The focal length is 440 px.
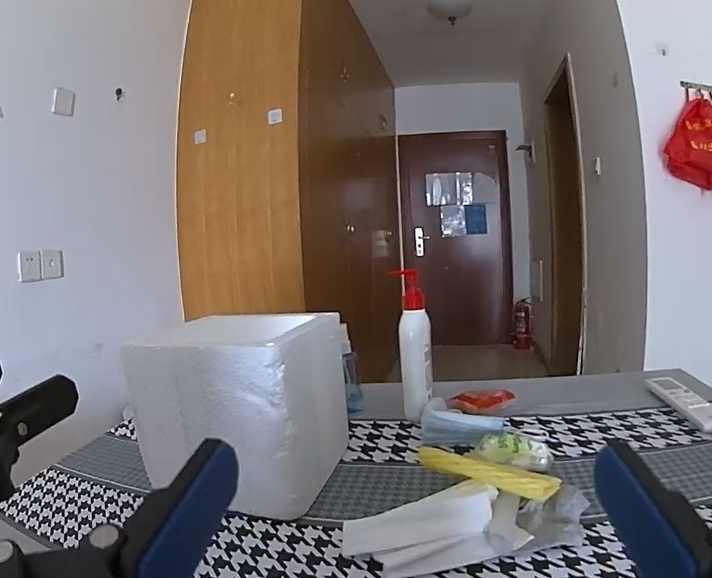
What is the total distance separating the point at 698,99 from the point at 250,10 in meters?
1.85

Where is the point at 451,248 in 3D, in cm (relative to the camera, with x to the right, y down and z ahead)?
(88.2, -38.7, 396.4)

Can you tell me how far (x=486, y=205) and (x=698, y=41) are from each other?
109.64 inches

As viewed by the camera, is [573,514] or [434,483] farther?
[434,483]

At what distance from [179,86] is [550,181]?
2346 mm

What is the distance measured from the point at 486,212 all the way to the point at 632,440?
367.2 cm

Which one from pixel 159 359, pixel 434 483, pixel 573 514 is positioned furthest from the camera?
pixel 434 483

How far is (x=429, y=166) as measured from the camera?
3.94m

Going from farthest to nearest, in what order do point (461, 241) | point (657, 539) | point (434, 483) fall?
point (461, 241)
point (434, 483)
point (657, 539)

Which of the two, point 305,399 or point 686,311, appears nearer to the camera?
point 305,399

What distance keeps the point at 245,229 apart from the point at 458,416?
1416 millimetres

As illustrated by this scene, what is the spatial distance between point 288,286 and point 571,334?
2.04 meters

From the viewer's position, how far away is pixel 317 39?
69.87 inches

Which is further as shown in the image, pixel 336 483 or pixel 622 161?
pixel 622 161

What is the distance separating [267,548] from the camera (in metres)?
0.30

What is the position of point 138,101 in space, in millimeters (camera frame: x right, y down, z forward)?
(-888, -748, 1459)

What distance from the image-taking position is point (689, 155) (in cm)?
105.8

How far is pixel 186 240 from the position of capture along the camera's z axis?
1.77 m

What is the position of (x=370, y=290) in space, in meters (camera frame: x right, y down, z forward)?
(0.090, 0.009, 2.778)

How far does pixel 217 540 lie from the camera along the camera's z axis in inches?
12.25

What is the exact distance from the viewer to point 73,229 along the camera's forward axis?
119.7 centimetres

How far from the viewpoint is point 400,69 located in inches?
136.13

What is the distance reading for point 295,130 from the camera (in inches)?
63.15
